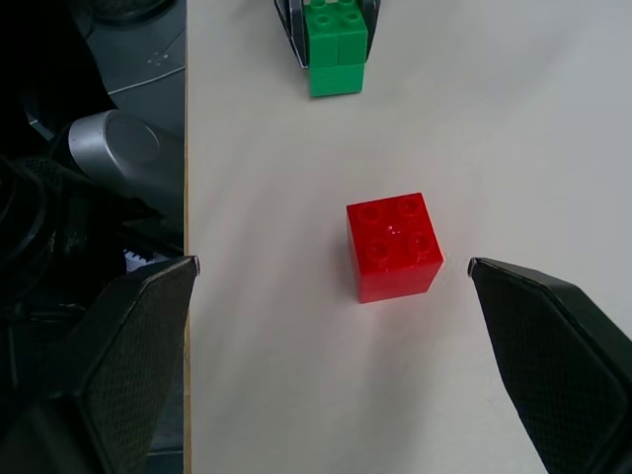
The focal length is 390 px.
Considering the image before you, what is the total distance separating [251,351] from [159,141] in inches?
12.74

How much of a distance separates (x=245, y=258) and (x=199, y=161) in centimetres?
6.7

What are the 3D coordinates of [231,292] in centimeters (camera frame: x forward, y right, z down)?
(17.6, -3.6, 2.6)

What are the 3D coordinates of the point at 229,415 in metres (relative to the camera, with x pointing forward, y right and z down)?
(0.152, -0.032, 0.071)

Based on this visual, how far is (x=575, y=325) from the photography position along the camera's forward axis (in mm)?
64

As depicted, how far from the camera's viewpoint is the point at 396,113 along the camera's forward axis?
8.64 inches

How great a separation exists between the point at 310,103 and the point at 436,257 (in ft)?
0.43

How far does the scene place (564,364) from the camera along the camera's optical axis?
0.214 feet

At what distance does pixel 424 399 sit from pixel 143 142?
1.205 ft

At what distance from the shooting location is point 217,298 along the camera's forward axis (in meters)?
0.17

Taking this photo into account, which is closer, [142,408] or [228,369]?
[142,408]

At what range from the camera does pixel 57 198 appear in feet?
0.95

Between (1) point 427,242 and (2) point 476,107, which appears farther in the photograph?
(2) point 476,107

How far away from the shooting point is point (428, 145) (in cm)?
20.7

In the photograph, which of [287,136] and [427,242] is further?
[287,136]

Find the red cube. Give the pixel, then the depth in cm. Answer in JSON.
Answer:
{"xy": [393, 246], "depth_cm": 14.3}

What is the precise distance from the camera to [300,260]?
18.1 cm

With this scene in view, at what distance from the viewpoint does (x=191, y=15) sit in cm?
28.3
